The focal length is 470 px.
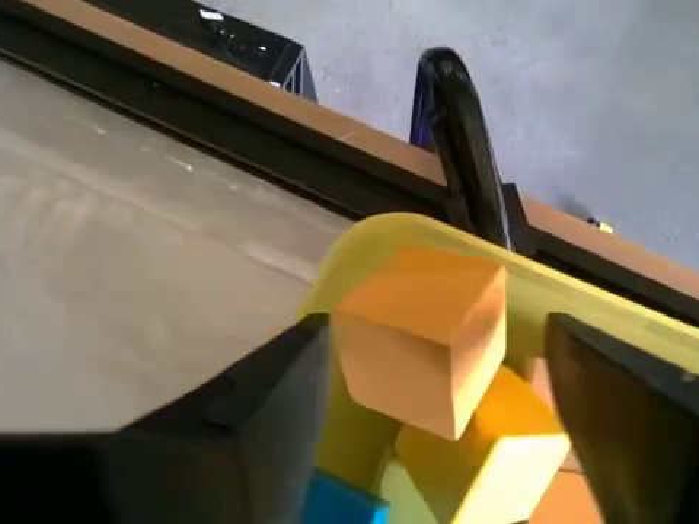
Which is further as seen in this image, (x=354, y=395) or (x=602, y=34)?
(x=602, y=34)

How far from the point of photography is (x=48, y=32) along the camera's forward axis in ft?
0.615

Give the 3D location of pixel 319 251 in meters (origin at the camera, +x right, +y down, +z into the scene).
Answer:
(-0.011, -0.004, 0.176)

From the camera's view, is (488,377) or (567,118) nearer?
(488,377)

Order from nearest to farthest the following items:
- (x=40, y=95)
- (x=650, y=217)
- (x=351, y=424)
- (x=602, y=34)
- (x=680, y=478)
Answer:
(x=680, y=478) < (x=351, y=424) < (x=40, y=95) < (x=650, y=217) < (x=602, y=34)

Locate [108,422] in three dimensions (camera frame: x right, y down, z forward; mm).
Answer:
(-83, 56, 171)

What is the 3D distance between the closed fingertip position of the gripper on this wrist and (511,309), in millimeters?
25

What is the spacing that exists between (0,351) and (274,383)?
0.156 metres

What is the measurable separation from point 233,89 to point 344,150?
0.048m

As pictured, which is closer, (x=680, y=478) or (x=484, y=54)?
(x=680, y=478)

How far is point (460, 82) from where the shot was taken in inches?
5.79

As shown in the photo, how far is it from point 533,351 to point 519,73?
3.707ft

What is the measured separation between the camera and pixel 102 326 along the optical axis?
0.177 m

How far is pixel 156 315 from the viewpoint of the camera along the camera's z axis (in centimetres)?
17.7

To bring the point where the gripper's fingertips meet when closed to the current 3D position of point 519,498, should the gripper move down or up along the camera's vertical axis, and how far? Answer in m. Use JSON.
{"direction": "down", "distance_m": 0.038}

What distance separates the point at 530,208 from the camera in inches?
6.43

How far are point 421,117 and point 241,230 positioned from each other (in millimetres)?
80

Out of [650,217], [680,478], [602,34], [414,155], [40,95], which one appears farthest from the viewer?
[602,34]

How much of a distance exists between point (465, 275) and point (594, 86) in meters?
1.194

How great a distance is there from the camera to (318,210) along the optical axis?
179mm

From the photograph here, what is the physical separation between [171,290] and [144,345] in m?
0.021

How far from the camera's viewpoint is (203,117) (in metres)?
0.180

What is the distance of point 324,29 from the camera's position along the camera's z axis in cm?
113.6

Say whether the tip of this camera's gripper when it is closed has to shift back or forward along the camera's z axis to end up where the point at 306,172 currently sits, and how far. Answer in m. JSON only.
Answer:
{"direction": "forward", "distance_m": 0.065}

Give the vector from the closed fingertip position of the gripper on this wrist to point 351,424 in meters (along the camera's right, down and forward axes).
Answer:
(-0.019, 0.026, 0.022)

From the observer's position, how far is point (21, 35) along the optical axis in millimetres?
189

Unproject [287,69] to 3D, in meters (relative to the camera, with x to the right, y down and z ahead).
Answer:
(-0.077, -0.245, 0.606)
